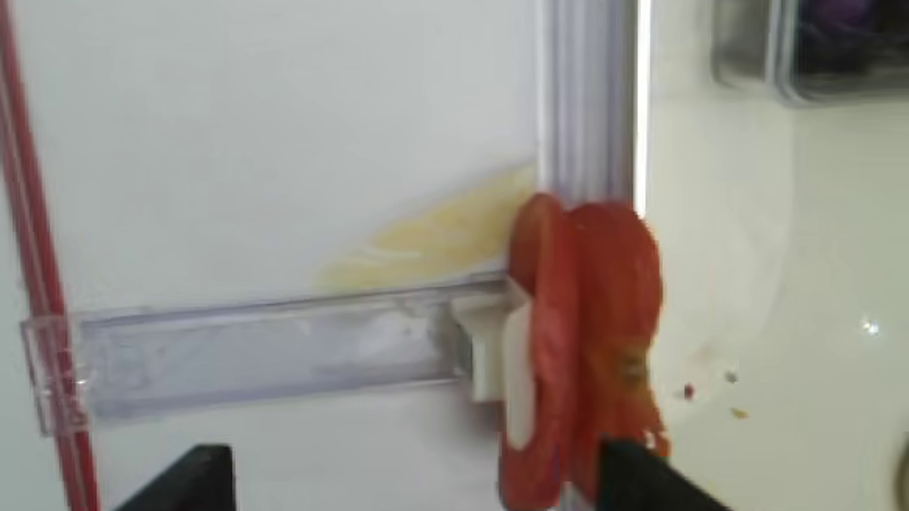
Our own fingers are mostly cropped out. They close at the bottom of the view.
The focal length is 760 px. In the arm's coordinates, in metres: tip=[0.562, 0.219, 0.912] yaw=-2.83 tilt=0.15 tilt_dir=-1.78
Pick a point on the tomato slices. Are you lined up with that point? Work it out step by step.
Tomato slices: pixel (582, 359)
Where the gripper would land: (379, 308)
Error right in the image: about 0.054 m
Error up in the image: about -0.005 m
Image right, in the arm's axes = (cos(yaw), sin(yaw)) = (cos(-2.83), sin(-2.83)) = (-0.952, -0.307)
Image up, in the arm's axes = (-sin(yaw), cos(yaw)) = (0.307, -0.952)
Move = error right * image right + error up * image up = 0.054 * (-0.952, -0.307) + (-0.005) * (0.307, -0.952) = (-0.053, -0.012) m
Target = tip + move = (0.562, 0.219) + (-0.053, -0.012) = (0.509, 0.207) m
Length of the move = sqrt((-0.053)^2 + (-0.012)^2) = 0.054 m
Lined up (within 0.02 m)? 0.054 >= 0.02, so no
